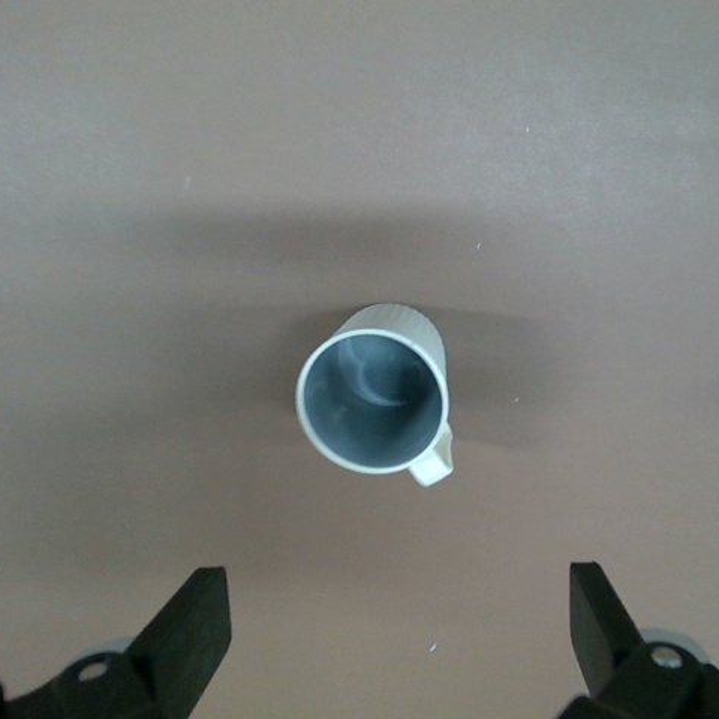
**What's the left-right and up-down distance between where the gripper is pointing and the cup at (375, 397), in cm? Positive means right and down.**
(-3.2, -0.6)

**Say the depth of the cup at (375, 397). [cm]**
40.7

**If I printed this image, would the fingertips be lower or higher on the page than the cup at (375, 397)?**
lower

